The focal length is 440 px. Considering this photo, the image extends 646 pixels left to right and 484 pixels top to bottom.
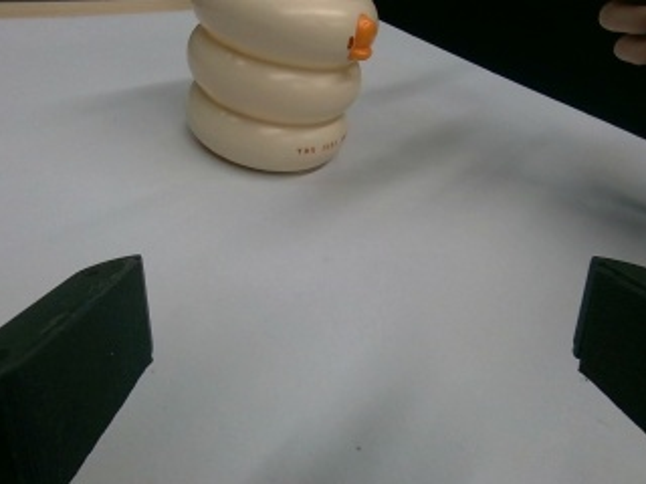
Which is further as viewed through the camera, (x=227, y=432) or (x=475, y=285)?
(x=475, y=285)

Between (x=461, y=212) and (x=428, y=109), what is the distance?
0.511ft

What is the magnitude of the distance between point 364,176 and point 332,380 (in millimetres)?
155

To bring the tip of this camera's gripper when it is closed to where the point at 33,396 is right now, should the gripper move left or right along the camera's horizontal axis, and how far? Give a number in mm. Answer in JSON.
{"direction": "left", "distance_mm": 46}

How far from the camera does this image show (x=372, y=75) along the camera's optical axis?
1.429 feet

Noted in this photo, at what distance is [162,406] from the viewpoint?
151mm

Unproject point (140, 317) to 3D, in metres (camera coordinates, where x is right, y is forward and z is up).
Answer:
(-0.033, 0.079, -0.014)

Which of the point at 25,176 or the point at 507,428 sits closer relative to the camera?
the point at 507,428

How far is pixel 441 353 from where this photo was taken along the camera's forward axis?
0.198 meters

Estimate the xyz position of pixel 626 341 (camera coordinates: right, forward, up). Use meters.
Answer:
(0.051, 0.073, -0.017)

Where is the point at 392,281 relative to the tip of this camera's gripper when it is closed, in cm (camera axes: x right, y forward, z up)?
(2.6, 11.2, -1.3)

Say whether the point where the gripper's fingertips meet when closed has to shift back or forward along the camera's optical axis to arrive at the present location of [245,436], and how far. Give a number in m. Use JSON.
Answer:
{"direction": "forward", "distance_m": 0.037}

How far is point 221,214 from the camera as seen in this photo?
0.756 feet

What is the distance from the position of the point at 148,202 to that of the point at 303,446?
5.59 inches

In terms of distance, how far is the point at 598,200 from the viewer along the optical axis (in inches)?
13.87

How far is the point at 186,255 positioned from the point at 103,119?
12.6 centimetres

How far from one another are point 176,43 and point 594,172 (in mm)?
386

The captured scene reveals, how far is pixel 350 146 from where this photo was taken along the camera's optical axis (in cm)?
31.8

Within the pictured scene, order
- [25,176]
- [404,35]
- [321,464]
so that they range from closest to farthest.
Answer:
1. [321,464]
2. [25,176]
3. [404,35]

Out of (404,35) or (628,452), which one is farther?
(404,35)

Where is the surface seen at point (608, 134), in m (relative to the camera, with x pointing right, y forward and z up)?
(0.314, 0.479, 0.119)

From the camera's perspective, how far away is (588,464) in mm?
175

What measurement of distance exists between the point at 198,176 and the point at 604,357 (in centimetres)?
21.9

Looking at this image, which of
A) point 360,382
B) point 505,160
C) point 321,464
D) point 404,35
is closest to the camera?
point 321,464

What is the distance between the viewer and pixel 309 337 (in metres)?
0.187

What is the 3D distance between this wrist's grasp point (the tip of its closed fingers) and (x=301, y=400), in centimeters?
7.5

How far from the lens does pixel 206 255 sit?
0.679 ft
